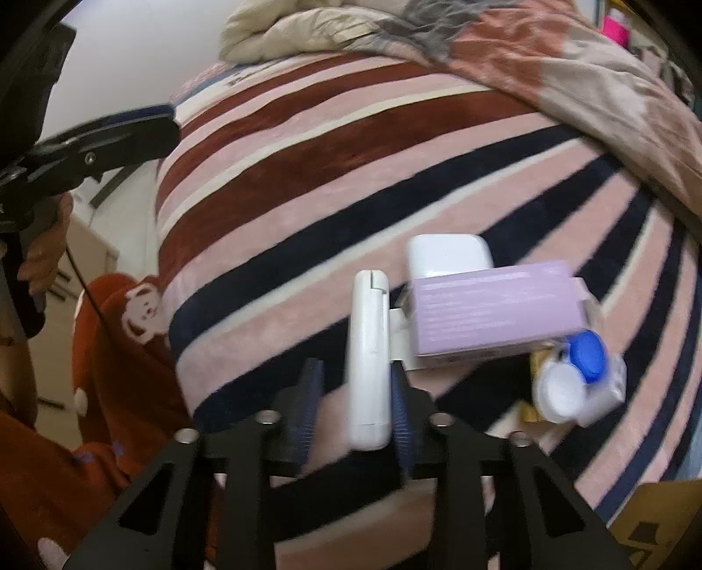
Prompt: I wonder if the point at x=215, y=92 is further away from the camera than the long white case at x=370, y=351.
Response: yep

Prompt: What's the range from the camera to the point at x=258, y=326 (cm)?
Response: about 15.5 cm

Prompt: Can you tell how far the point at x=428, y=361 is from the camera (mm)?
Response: about 127 mm

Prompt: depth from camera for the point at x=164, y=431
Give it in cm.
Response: about 15.5 cm

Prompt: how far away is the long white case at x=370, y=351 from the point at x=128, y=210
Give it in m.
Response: about 2.015 m

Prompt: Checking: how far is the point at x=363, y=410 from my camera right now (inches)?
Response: about 4.5 in

